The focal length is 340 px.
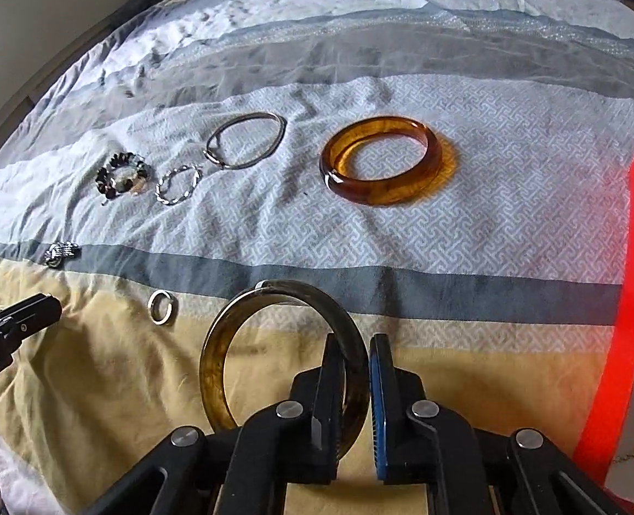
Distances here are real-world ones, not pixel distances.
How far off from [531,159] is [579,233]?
0.195 feet

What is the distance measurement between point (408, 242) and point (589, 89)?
9.28 inches

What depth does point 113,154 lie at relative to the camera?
1.006 feet

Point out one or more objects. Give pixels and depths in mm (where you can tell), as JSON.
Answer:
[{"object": "silver bangle", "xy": [246, 139]}, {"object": "dark olive bangle", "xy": [239, 350]}, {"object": "red jewelry box", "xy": [633, 234], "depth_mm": 118}, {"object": "twisted silver bracelet", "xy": [178, 184]}, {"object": "amber bangle", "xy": [381, 169]}]

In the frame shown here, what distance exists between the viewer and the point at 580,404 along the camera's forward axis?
10.4 cm

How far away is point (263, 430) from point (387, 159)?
6.95 inches

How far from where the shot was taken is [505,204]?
6.44 inches

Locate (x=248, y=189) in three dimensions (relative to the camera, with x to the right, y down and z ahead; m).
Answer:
(-0.047, -0.045, 0.222)

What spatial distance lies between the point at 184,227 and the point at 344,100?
15.9 centimetres

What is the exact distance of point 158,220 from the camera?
0.753ft

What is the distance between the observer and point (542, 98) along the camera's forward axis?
19.9 cm

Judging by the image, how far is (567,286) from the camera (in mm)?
131

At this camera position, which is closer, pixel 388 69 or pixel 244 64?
pixel 388 69

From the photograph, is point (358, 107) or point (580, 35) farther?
point (580, 35)

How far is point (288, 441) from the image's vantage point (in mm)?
67

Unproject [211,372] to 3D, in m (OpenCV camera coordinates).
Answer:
(-0.046, 0.048, 0.134)

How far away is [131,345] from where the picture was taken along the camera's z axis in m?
0.178
